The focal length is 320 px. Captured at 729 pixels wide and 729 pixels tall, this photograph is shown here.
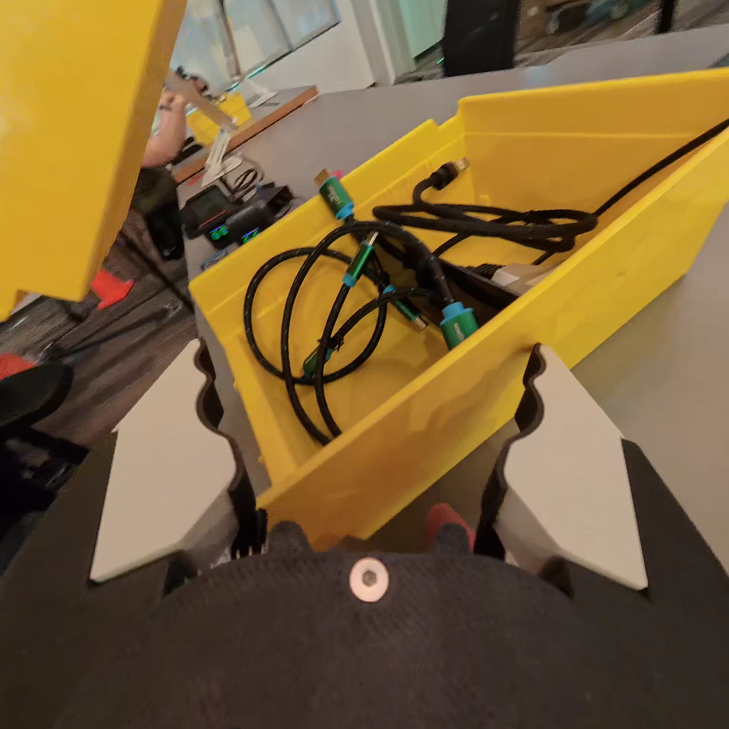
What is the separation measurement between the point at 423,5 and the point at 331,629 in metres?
6.106

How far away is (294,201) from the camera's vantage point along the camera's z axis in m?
0.629

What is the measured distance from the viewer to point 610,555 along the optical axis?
57 millimetres

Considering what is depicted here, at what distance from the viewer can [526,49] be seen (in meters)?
2.858

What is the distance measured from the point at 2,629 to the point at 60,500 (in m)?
0.022

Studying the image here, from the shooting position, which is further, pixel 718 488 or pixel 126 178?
pixel 126 178

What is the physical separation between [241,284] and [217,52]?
5079 millimetres

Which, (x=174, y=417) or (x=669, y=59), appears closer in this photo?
(x=174, y=417)

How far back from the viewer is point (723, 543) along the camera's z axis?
0.126 metres

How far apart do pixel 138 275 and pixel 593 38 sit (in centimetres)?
441.3

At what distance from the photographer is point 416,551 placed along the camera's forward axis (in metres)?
0.167

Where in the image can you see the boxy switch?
(501, 278)

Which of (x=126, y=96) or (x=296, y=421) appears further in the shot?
(x=296, y=421)

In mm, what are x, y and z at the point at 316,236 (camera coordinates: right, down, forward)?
(-38, -104, 255)

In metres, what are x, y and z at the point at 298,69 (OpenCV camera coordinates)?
(-0.839, -3.719, 3.965)

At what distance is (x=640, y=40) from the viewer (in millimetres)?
448

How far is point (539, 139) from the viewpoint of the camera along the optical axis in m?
0.227

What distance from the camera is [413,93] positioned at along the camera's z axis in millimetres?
799
